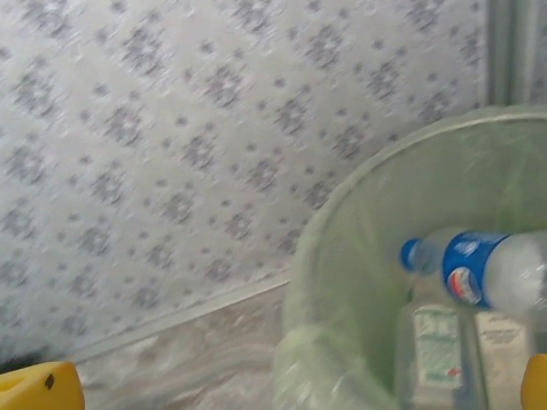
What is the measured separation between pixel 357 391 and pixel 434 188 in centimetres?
20.3

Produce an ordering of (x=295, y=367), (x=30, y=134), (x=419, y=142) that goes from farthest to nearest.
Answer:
(x=30, y=134)
(x=419, y=142)
(x=295, y=367)

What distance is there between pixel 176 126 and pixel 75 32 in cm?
13.2

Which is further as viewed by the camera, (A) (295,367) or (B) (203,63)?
(B) (203,63)

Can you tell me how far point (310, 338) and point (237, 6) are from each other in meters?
0.33

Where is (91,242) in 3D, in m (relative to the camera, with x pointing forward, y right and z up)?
(0.583, -0.232, -0.048)

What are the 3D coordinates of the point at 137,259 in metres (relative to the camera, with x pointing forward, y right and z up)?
(0.616, -0.185, -0.074)

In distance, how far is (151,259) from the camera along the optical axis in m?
0.62

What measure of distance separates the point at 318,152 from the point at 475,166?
237mm

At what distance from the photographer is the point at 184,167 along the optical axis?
540 mm

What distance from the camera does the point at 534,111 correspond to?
0.32 meters

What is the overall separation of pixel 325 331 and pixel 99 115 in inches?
13.95

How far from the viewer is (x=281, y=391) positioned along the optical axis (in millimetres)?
248

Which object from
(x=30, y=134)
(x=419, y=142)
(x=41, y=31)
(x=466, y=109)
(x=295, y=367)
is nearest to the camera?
(x=295, y=367)

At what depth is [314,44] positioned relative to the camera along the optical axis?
47.4 cm

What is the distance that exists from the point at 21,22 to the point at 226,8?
7.23 inches

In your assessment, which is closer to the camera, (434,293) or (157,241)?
(434,293)

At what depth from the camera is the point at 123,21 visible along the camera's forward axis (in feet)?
1.40

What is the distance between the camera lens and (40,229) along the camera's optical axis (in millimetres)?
555

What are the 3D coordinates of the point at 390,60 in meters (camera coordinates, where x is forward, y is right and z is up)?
(0.502, 0.133, 0.164)

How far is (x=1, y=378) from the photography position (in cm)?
8.6

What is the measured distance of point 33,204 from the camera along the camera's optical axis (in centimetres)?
53.1

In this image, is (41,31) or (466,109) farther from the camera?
(466,109)
